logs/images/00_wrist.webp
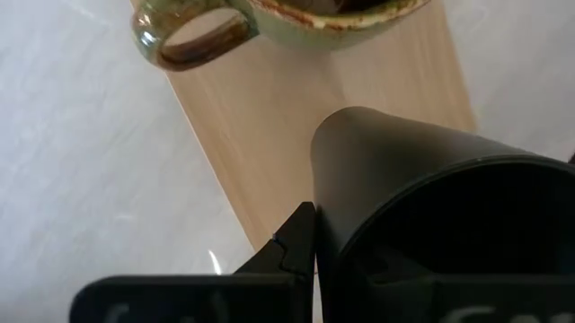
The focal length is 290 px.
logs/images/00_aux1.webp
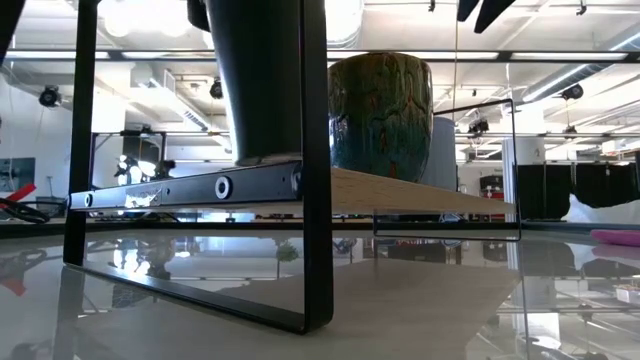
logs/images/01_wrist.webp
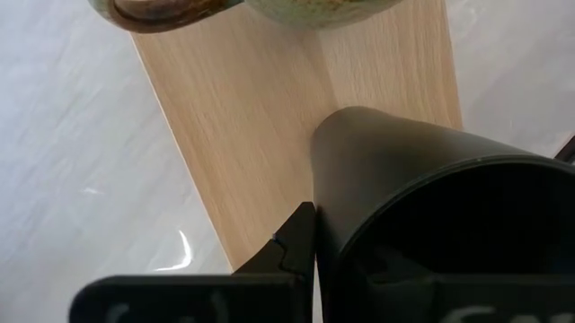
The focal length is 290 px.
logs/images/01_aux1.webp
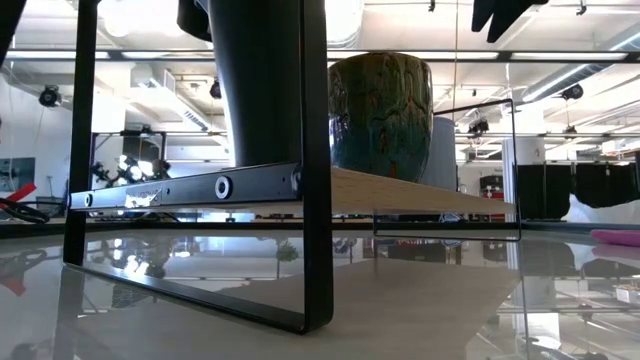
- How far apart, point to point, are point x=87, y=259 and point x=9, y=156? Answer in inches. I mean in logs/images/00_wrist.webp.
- 4.7 in
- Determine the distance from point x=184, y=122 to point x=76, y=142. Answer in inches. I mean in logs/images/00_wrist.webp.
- 4.1 in
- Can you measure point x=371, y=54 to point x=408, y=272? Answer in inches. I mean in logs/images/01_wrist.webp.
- 8.5 in
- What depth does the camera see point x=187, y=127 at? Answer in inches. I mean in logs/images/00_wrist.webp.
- 11.0 in
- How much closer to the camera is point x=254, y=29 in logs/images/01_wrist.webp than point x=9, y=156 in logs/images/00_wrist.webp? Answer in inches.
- 2.0 in
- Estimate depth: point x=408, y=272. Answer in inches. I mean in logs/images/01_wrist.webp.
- 2.3 in
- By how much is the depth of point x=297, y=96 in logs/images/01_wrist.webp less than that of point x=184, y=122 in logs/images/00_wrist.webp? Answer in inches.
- 1.7 in
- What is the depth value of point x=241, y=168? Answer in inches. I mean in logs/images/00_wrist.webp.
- 9.8 in
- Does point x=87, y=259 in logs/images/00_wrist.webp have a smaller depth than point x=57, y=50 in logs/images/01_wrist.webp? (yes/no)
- no
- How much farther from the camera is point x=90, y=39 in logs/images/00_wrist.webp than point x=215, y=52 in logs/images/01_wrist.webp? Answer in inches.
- 1.9 in
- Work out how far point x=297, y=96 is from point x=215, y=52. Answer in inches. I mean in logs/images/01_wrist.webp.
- 2.8 in
